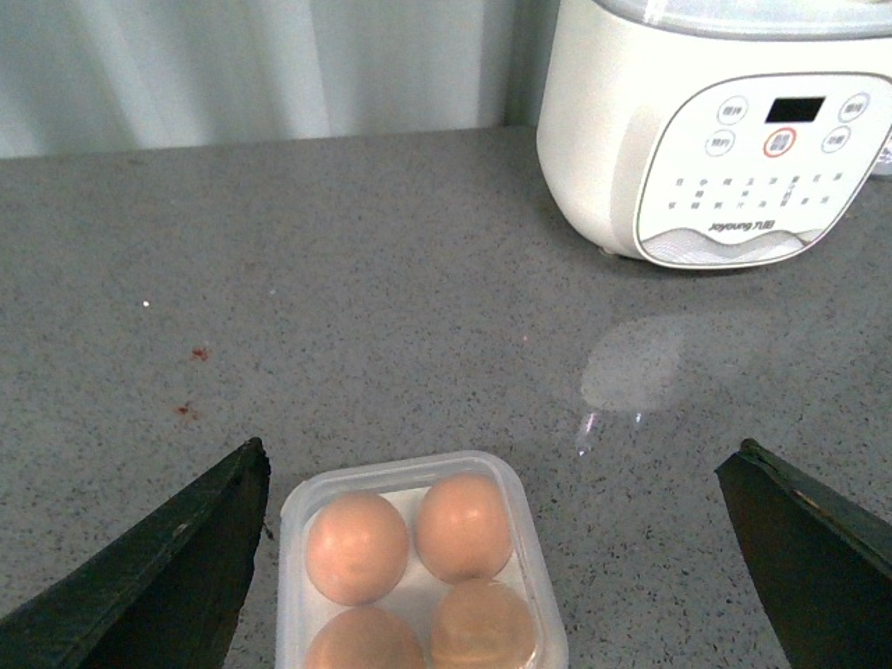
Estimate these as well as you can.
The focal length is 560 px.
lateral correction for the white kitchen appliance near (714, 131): 146 millimetres to the right
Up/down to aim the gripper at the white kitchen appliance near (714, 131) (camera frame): up
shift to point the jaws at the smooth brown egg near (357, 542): 41 millimetres to the left, 96 millimetres down
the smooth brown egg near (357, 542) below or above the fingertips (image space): below
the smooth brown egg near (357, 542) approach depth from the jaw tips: 63 millimetres
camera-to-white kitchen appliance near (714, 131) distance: 316 millimetres
